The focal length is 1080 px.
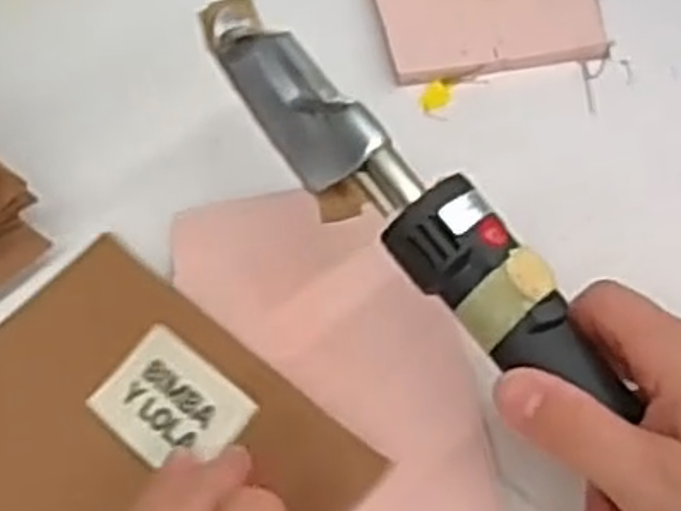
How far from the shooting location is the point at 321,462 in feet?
1.31

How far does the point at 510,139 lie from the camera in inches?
19.29

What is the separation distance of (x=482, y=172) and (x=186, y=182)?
136 mm

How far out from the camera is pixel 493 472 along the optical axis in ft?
1.33

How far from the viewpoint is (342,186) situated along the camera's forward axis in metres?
0.41

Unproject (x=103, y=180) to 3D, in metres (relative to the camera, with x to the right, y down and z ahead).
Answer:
(-0.108, -0.035, 0.503)

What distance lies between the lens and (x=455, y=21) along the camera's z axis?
1.708 ft

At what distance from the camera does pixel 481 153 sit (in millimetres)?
488

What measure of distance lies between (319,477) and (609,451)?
0.359ft

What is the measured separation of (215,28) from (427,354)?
0.503ft

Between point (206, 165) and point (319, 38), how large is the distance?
0.285 ft

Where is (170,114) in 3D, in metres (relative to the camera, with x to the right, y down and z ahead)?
(-0.083, -0.071, 0.533)

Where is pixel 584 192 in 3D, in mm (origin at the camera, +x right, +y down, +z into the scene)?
(109, -28, 475)

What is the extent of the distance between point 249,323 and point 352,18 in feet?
0.58

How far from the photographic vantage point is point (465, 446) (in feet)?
1.33

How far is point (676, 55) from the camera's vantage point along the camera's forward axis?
50.5 cm

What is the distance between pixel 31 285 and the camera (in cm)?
46.6
